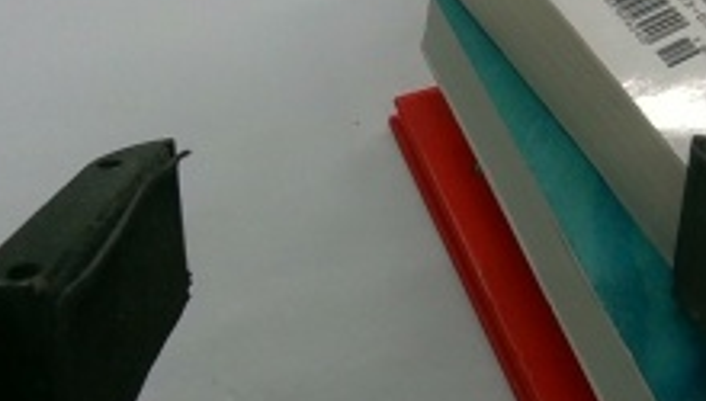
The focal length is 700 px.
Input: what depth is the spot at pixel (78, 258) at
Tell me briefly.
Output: Close to 7.1 cm.
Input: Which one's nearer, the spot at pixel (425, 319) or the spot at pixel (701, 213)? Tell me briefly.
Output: Closer: the spot at pixel (701, 213)
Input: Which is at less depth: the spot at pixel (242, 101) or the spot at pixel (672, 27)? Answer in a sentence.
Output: That's the spot at pixel (672, 27).
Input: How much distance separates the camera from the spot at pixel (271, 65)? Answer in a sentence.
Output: I'd estimate 18.3 cm.
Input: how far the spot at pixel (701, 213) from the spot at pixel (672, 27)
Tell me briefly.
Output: roughly 4.4 cm
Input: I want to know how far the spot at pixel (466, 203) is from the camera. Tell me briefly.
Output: Approximately 15.2 cm.
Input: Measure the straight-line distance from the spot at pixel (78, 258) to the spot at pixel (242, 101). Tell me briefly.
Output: Around 11.2 cm, point to point.
